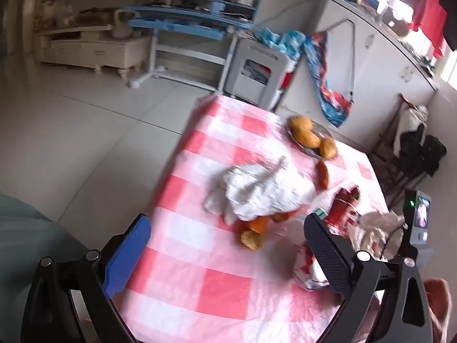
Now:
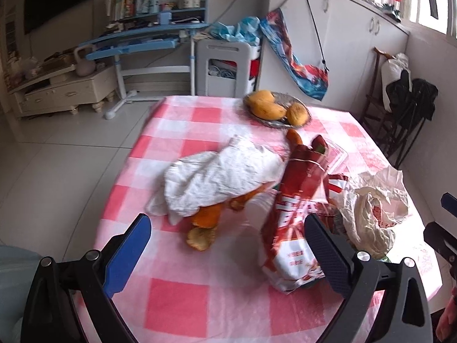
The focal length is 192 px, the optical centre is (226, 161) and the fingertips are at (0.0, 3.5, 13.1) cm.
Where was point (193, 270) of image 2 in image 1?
[242, 265]
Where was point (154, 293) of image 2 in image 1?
[208, 281]
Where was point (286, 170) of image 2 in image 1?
[333, 206]
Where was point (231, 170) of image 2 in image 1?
[283, 190]
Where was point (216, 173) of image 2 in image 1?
[272, 190]
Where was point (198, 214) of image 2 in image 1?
[254, 221]
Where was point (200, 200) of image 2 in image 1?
[258, 210]
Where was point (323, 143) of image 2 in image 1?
[358, 192]
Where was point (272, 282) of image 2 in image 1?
[300, 281]
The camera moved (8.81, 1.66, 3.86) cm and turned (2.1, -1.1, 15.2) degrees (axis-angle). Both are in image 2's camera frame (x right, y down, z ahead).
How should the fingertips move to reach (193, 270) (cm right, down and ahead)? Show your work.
Match in image 1: (242, 265)
Lens distortion: too large to triangulate
Depth by eye ≈ 16.4 cm
Right of the camera ≈ -3.2 cm
Down from the camera ≈ 10.6 cm
From the fingertips = (right, down, depth) − fingertips = (-3.2, 10.6, 16.4) − (0.0, 3.5, 13.1) = (-3.2, 7.1, 3.3) cm
Between the fingers? no
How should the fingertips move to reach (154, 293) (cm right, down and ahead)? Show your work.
Match in image 1: (208, 281)
Lens distortion: too large to triangulate
Depth by eye ≈ 14.0 cm
Right of the camera ≈ -6.8 cm
Down from the camera ≈ 12.4 cm
From the fingertips = (right, down, depth) − fingertips = (-6.8, 12.4, 14.0) − (0.0, 3.5, 13.1) = (-6.8, 8.9, 0.9) cm
Between the fingers? no
